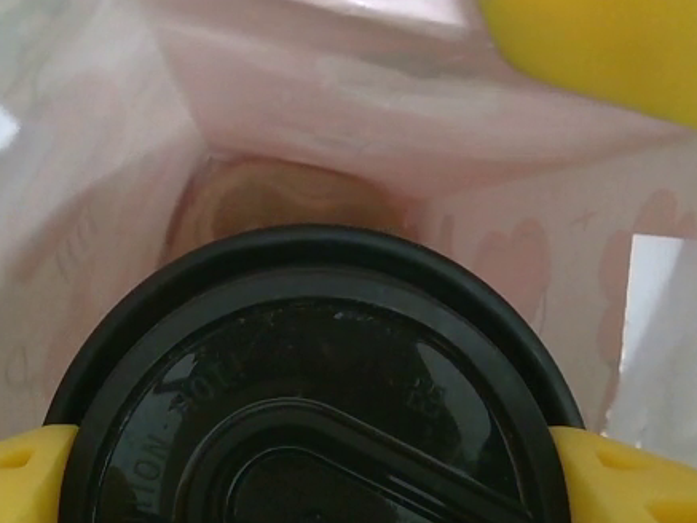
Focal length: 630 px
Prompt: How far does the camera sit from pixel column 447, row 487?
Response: about 8.6 cm

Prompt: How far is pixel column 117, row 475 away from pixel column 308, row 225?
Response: about 4.6 cm

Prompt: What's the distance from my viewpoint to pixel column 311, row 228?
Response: about 10.1 cm

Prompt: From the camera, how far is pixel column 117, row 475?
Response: about 8.3 cm

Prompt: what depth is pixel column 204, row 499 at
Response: about 8.4 cm

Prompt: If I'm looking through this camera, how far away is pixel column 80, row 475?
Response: about 8.2 cm

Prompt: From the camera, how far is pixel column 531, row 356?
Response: about 9.8 cm

